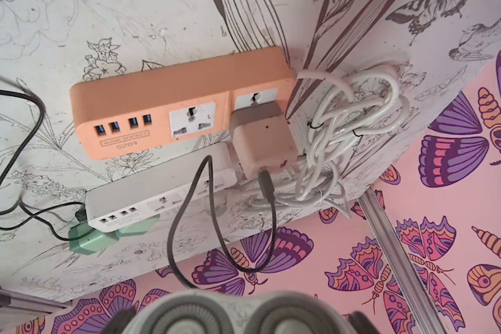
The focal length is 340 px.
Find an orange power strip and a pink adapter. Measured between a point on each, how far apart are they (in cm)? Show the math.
Orange power strip: at (171, 105), depth ≈ 23.0 cm
Pink adapter: at (261, 137), depth ≈ 25.1 cm
Difference across the image ≈ 6.6 cm
Depth difference = 25.1 − 23.0 = 2.1 cm
Distance = √(difference across the image² + depth difference²) = √(6.6² + 2.1²) = 6.9 cm
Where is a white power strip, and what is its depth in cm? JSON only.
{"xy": [161, 204], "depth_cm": 36.1}
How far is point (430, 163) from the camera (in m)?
0.620
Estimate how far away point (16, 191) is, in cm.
30.8
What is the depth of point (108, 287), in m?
0.710
